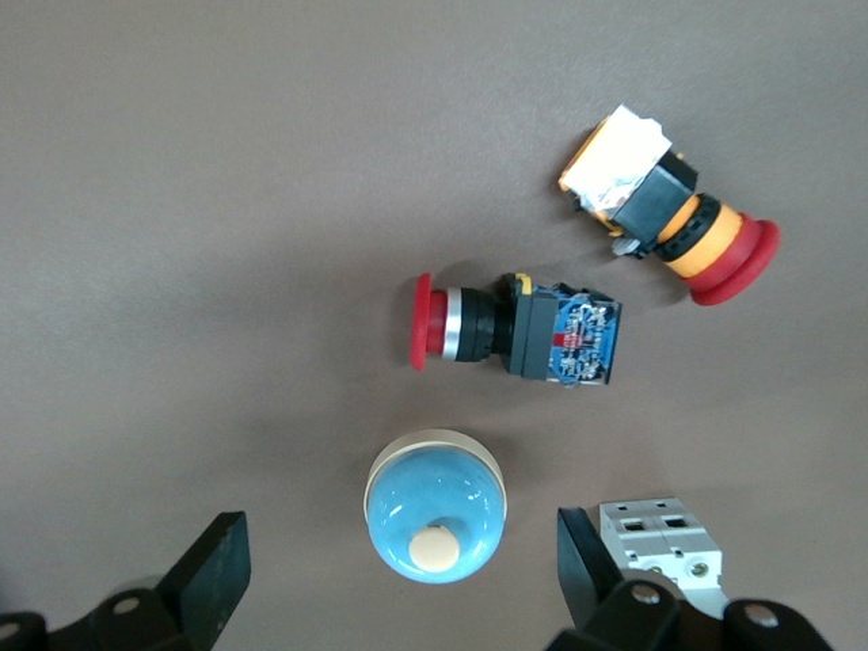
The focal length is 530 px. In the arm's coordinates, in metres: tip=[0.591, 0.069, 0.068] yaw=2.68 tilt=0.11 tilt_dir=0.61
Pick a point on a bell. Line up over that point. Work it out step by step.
Bell: at (436, 507)
Spot straight below the gripper: (419, 427)
Offset right in the picture ≈ 0.009 m
Offset up in the picture ≈ -0.020 m
Picture right, in the arm's axes = (cos(yaw), sin(yaw)) = (cos(2.68), sin(2.68)) = (-0.895, 0.445)
Picture up, in the arm's axes = (-sin(yaw), cos(yaw)) = (-0.445, -0.895)
Move = offset right × picture right + offset up × picture up = 0.009 × (-0.895, 0.445) + (-0.020) × (-0.445, -0.895) = (0.001, 0.022) m
Goal = tip + move = (0.591, 0.069) + (0.001, 0.022) = (0.592, 0.091) m
Distance to move = √(0.001² + 0.022²) = 0.022 m
Lined up to begin with (within 0.02 m)? 0.022 ≥ 0.02, so no
